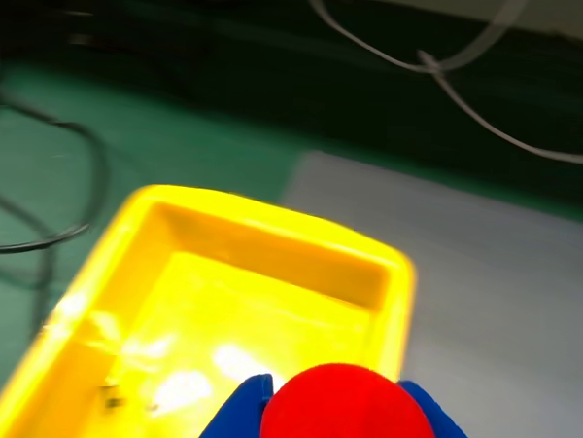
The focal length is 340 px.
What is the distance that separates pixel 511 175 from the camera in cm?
20.0

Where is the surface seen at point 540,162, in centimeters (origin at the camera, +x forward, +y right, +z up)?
(20.4, 15.0, 3.4)

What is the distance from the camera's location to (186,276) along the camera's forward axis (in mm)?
170

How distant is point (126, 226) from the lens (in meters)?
0.143

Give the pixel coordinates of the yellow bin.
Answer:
(271, 244)

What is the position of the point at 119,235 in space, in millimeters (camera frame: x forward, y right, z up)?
(141, -72, -7)

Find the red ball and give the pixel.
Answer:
(348,410)

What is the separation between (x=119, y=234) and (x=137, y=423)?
3.13 inches

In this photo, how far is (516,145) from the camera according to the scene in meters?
0.209

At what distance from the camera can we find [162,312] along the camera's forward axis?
0.531 feet

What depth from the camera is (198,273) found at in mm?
170

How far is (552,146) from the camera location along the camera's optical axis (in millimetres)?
208

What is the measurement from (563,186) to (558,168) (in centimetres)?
1.3

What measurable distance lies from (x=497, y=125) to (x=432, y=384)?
0.539 feet

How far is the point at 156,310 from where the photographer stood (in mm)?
162
